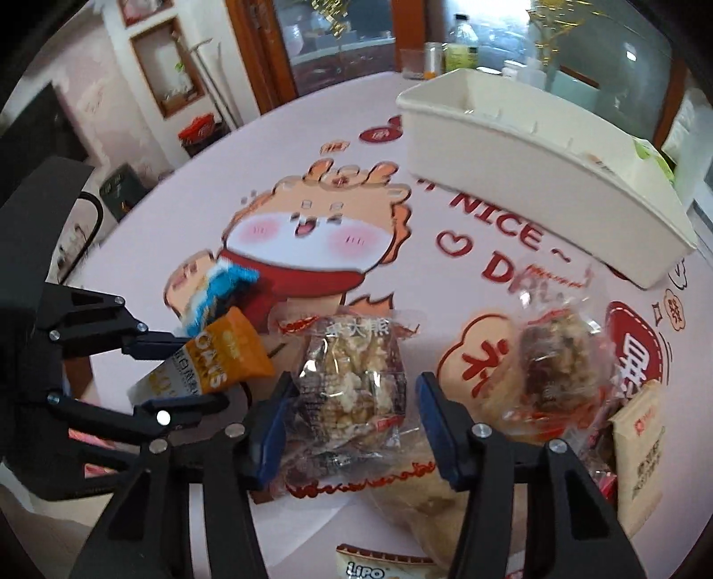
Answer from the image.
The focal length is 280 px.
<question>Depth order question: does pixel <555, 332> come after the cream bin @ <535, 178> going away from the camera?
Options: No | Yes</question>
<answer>No</answer>
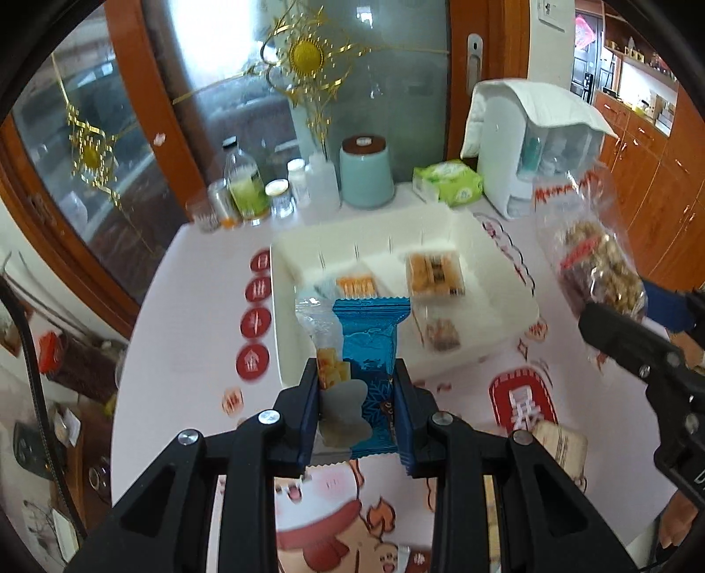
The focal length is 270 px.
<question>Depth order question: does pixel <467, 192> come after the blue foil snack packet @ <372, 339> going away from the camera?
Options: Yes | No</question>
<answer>Yes</answer>
